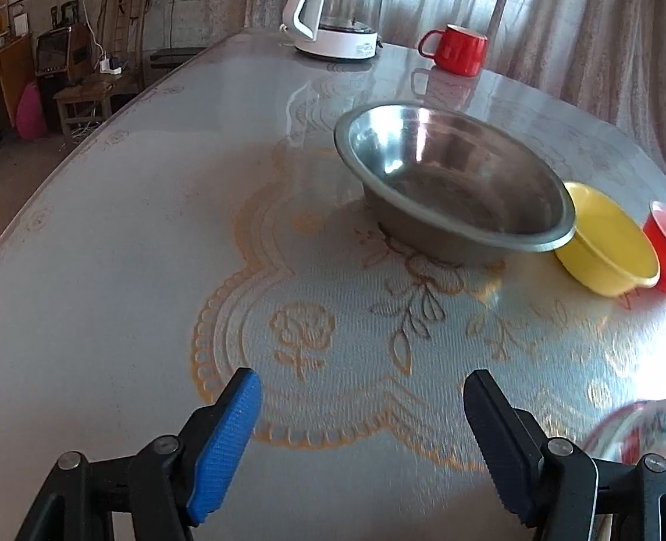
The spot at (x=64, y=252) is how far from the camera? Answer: Roughly 7.4 in
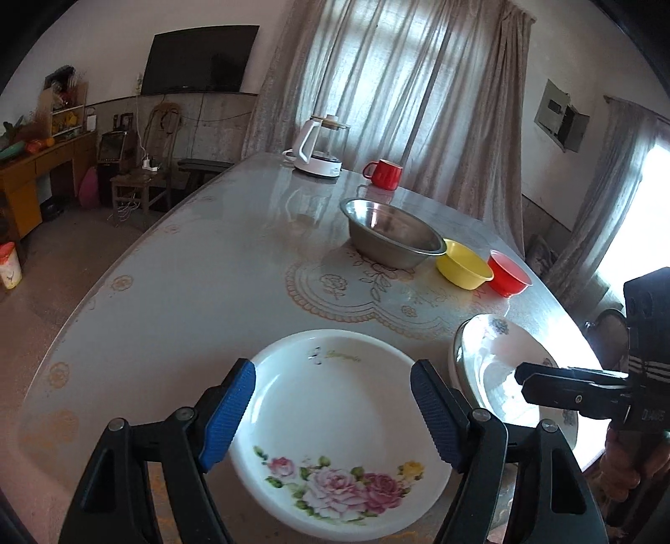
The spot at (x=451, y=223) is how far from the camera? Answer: Roughly 28.3 in
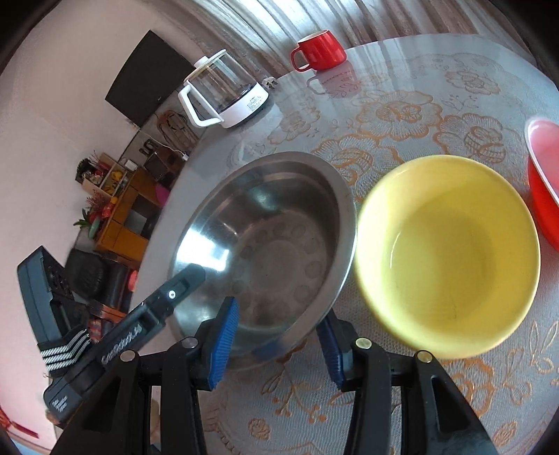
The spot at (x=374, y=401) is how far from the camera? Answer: Roughly 1.8 in
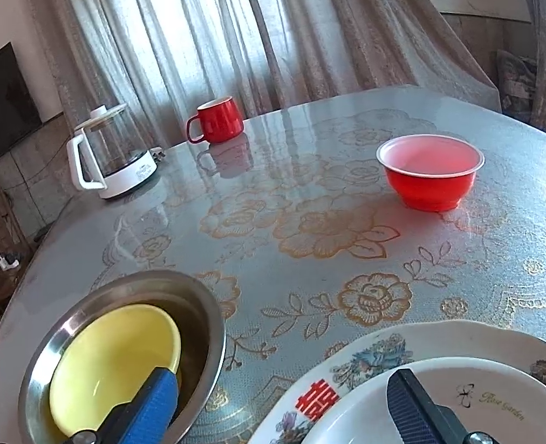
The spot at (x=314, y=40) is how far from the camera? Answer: Roughly 63.3 in
